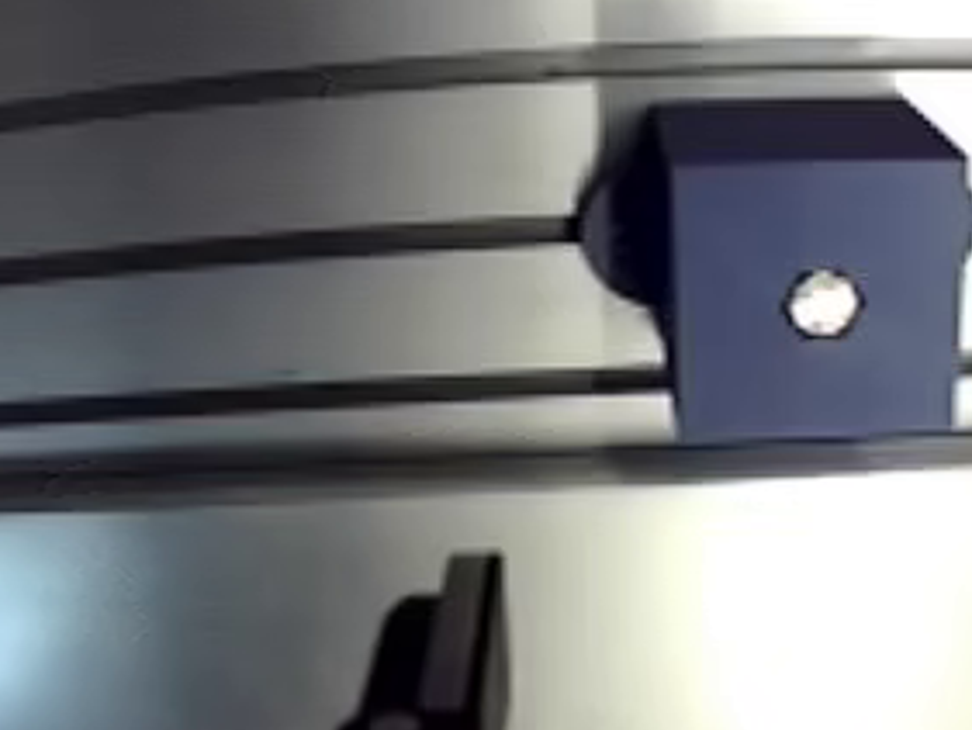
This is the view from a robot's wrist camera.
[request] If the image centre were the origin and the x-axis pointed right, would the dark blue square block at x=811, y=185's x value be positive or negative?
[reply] Positive.
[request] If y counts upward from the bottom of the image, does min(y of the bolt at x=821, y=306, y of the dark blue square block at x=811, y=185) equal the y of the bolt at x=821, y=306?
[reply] Yes.
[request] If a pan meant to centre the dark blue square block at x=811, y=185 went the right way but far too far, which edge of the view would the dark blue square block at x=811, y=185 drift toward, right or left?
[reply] Left.
